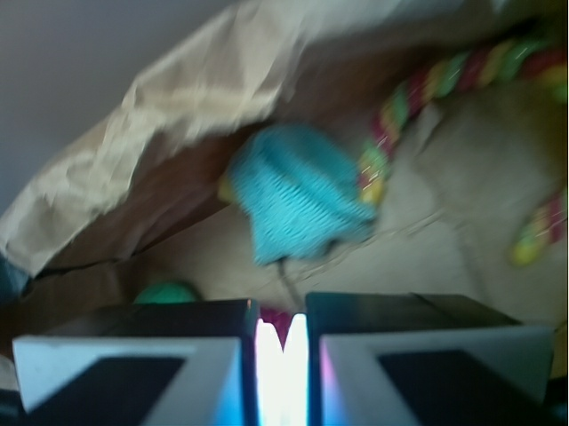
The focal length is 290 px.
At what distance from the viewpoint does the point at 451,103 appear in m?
0.169

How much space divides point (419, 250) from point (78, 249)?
0.188 metres

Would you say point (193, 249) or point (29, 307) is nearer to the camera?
point (29, 307)

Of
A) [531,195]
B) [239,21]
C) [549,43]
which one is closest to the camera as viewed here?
[239,21]

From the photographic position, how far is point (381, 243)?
176 mm

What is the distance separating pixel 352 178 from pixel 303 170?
1.51 inches

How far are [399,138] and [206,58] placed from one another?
0.134 meters

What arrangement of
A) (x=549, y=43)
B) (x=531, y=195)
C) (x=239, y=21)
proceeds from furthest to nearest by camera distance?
(x=531, y=195), (x=549, y=43), (x=239, y=21)

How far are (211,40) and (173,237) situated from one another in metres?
0.149

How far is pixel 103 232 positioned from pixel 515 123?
241 mm

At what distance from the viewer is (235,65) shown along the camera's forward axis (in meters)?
0.084

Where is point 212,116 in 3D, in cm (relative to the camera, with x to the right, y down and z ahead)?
(-1.7, -2.9, 8.4)

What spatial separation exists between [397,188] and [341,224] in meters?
0.055

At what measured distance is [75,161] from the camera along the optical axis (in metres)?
0.081

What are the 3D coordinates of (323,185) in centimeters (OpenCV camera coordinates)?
(2.6, -1.6, 14.5)

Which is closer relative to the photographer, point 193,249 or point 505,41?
point 505,41

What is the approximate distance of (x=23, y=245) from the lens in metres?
0.085

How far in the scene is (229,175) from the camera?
15.1 centimetres

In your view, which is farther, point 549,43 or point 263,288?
point 263,288

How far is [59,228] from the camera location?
0.089 metres

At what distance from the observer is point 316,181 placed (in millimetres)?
144

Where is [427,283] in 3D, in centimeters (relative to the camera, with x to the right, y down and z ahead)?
(9.1, 3.9, 16.6)

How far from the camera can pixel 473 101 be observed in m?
0.166
